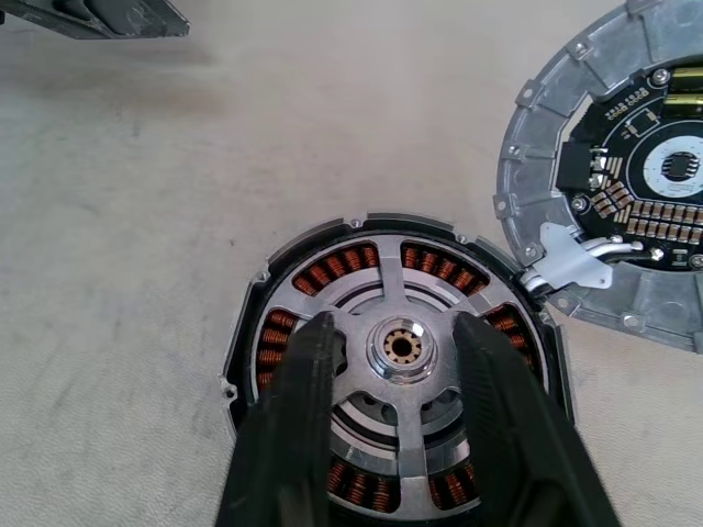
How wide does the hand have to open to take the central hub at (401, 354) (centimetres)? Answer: Roughly 1.5 cm.
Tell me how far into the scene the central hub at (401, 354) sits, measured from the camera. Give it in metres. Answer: Its depth is about 0.100 m.
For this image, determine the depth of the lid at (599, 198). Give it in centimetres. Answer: Depth: 10.7 cm.
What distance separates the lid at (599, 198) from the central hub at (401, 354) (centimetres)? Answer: About 6.3 cm, straight-line.
